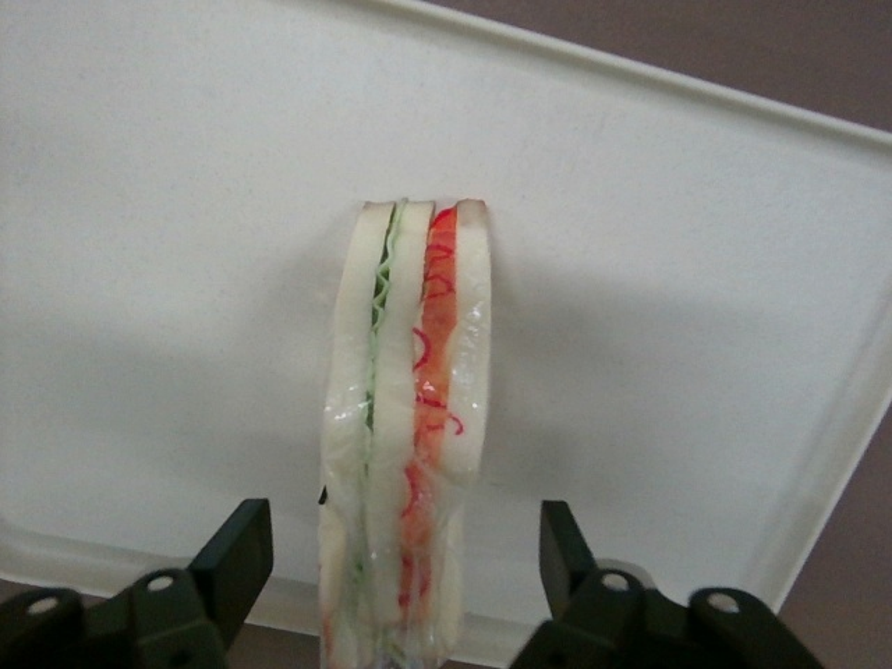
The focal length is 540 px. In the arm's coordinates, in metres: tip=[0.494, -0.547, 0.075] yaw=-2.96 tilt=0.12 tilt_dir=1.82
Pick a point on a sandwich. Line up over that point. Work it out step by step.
Sandwich: at (406, 432)
Where the gripper would land: (409, 514)
Offset right in the picture ≈ 0.000 m
Offset up in the picture ≈ 0.027 m
Picture right, in the arm's axes = (cos(yaw), sin(yaw)) = (cos(-2.96), sin(-2.96)) = (-0.984, -0.181)
Picture up, in the arm's axes = (-sin(yaw), cos(yaw)) = (0.181, -0.984)
Move = offset right × picture right + offset up × picture up = 0.000 × (-0.984, -0.181) + 0.027 × (0.181, -0.984) = (0.005, -0.027) m
New position = tip + move = (0.494, -0.547) + (0.005, -0.027) = (0.499, -0.574) m
Distance to move = √(0.005² + (-0.027)²) = 0.027 m
Already lined up (within 0.02 m)? 0.027 ≥ 0.02, so no
